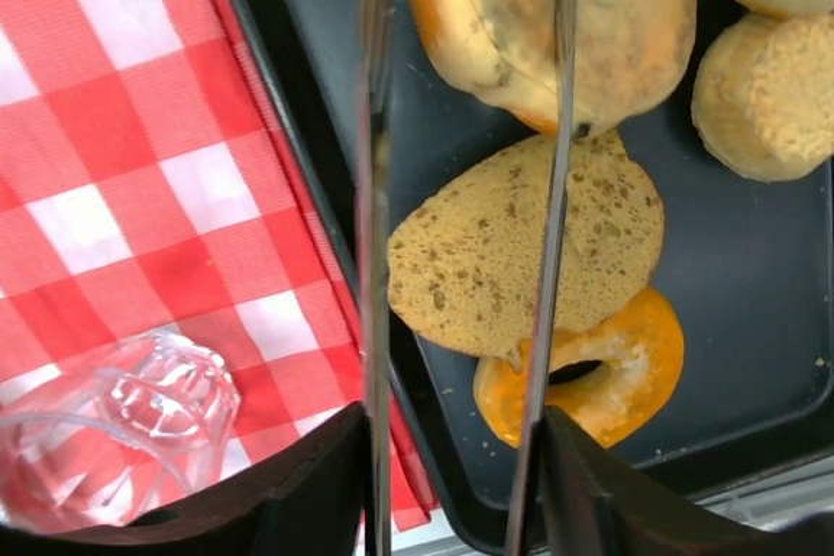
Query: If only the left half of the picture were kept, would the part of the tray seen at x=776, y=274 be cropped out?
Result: Yes.
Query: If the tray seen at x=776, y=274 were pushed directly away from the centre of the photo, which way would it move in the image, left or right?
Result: Right.
